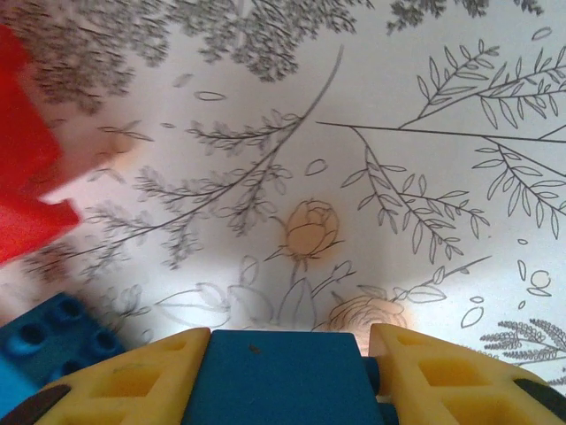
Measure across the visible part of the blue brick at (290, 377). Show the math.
Real size ~ 3.8 cm
Opposite edges: (197, 377), (367, 377)
Size in pixels = 367 - 197 = 170 px
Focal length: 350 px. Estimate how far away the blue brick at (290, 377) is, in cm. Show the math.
Distance = focal length * real size / size in pixels = 350 * 3.8 / 170 = 7.8 cm
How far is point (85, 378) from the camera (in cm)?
6.5
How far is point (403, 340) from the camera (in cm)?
8.1
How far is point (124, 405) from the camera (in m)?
0.058
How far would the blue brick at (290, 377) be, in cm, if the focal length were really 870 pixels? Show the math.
Distance = focal length * real size / size in pixels = 870 * 3.8 / 170 = 19.4 cm
